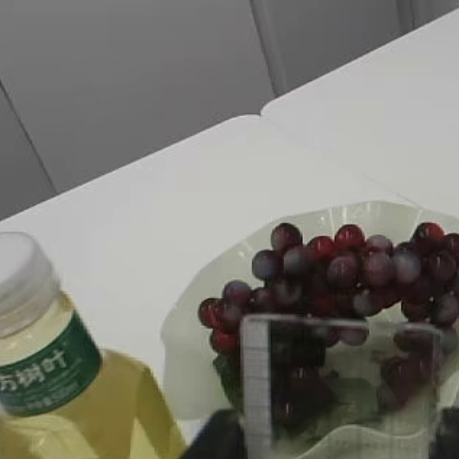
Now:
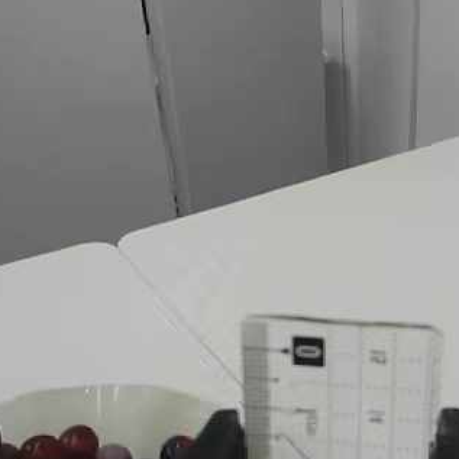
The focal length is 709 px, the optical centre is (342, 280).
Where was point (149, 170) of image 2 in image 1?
[242, 54]
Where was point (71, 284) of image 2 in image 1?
[238, 153]
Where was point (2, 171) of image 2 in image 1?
[113, 75]
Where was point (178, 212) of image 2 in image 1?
[272, 92]
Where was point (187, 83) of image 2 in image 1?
out of view
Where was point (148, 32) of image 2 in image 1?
out of view
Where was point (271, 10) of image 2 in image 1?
out of view
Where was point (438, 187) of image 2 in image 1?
out of view
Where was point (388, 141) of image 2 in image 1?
out of view
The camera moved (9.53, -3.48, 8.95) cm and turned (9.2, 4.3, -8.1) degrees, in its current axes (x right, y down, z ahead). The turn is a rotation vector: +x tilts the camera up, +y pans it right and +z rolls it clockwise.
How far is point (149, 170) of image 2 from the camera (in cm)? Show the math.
In image 1: (242, 54)
Lens distortion: small
Without the rotation = (242, 54) rotated by (-9.2, -4.3, 8.1) degrees = (216, 157)
Shift in x = 216 - 149 = 67 px
Pixels from centre = 216 - 342 = -126 px
Depth = (focal length × move right - pixels from centre × move ahead) / shift = (709 × 9.53 - (-126) × 8.95) / 67 = (6756.77 - (-1127.7)) / 67 = 7884.47 / 67 = 117.7 cm
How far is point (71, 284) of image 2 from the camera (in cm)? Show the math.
In image 1: (238, 153)
Lens distortion: small
Without the rotation = (238, 153) rotated by (-9.2, -4.3, 8.1) degrees = (196, 250)
Shift in x = 196 - 71 = 125 px
Pixels from centre = 196 - 342 = -146 px
Depth = (focal length × move right - pixels from centre × move ahead) / shift = (709 × 9.53 - (-146) × 8.95) / 125 = (6756.77 - (-1306.7)) / 125 = 8063.47 / 125 = 64.5 cm
